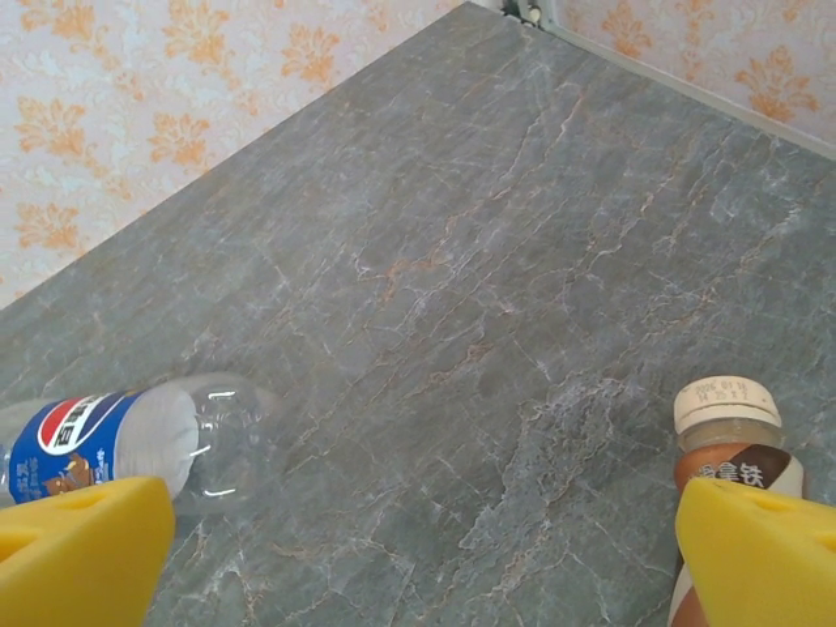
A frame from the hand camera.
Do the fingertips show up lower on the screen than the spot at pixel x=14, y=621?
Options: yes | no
no
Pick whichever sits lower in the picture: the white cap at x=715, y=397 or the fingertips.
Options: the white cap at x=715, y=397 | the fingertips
the fingertips
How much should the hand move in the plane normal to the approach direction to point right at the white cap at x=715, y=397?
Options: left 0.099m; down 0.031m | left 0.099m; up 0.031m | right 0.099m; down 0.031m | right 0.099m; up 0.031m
right 0.099m; down 0.031m
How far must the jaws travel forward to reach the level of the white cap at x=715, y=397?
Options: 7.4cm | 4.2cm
7.4cm
